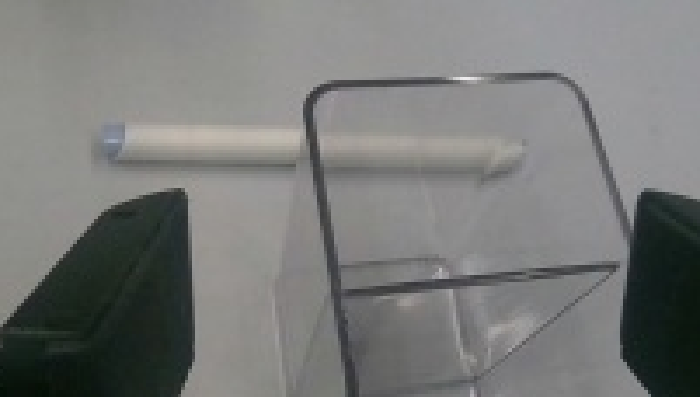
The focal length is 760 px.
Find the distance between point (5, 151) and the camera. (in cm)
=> 24.5
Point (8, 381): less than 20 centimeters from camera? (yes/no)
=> Yes.
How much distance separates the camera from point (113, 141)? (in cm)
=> 24.4
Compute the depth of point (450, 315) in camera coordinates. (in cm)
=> 24.6
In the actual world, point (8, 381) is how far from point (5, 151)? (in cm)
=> 19.9
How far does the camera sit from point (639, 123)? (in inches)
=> 11.7
